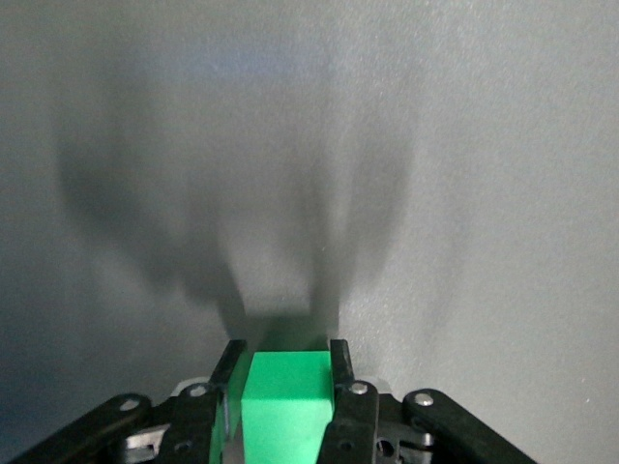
(1) Find the distance between the green cube at 285,400 and pixel 507,84.
a: 20.8 centimetres b: 6.6 centimetres c: 14.2 centimetres d: 9.7 centimetres
Solution: c: 14.2 centimetres
(2) Is it pixel 507,84 or pixel 483,446 that's farther from the camera?
a: pixel 507,84 b: pixel 483,446
Solution: a: pixel 507,84
(3) 5 centimetres — is the green cube at 285,400 closer than that to the camera?
a: Yes b: No
Solution: b: No
(4) How far off is pixel 44,92 from whoever took this picture?
a: 50.6 centimetres b: 7.2 centimetres c: 13.8 centimetres d: 26.4 centimetres
Solution: c: 13.8 centimetres
(5) Please tell me the depth of pixel 255,317 as seen from the camera.
a: 16.5 centimetres b: 33.0 centimetres c: 65.7 centimetres d: 8.3 centimetres
Solution: a: 16.5 centimetres
(6) Could you estimate how far pixel 258,84 is from the camera?
a: 13.9 centimetres b: 9.1 centimetres c: 21.3 centimetres
Solution: a: 13.9 centimetres
(7) What distance separates pixel 258,84 from pixel 483,446?
a: 13.3 centimetres b: 28.9 centimetres
Solution: a: 13.3 centimetres
(8) Tell me the distance from the viewpoint to pixel 470,20.
a: 29.2 centimetres b: 13.4 centimetres c: 6.2 centimetres
Solution: b: 13.4 centimetres
